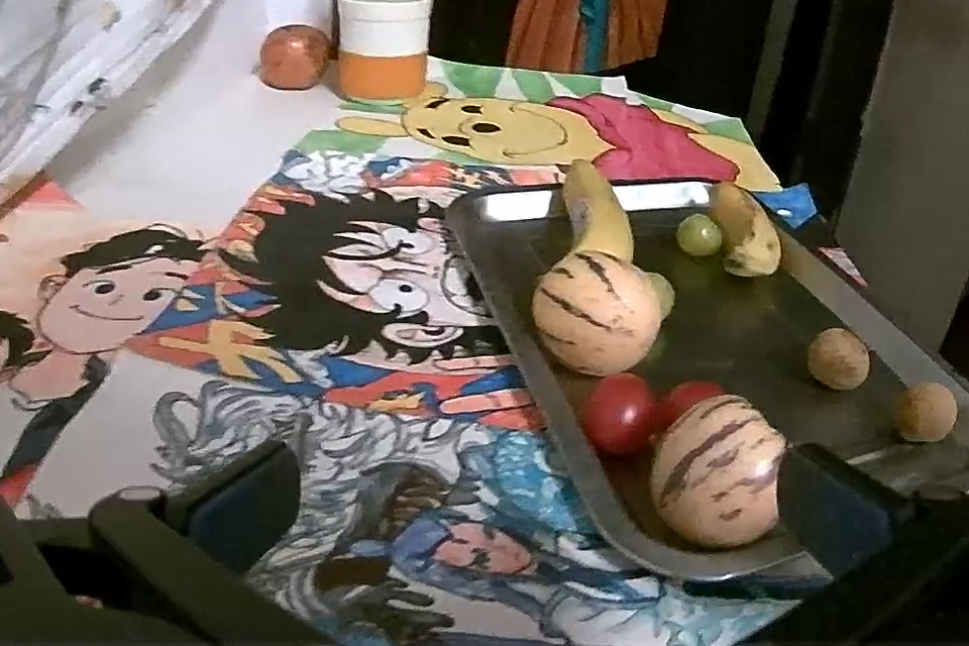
**Question:** With only a small cloth at hand, which would be easier to cover completely, the striped pepino melon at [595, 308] or the reddish fruit at [618, 417]?
**Answer:** The reddish fruit

**Question:** Would the banana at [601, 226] lead if the Pooh drawing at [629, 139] and the banana got reeled in toward the camera together?
**Answer:** Yes

**Question:** Advising a photographer using on-camera flash on two matching objects: which risks being underexposed, the Pooh drawing or the striped pepino melon?
**Answer:** The Pooh drawing

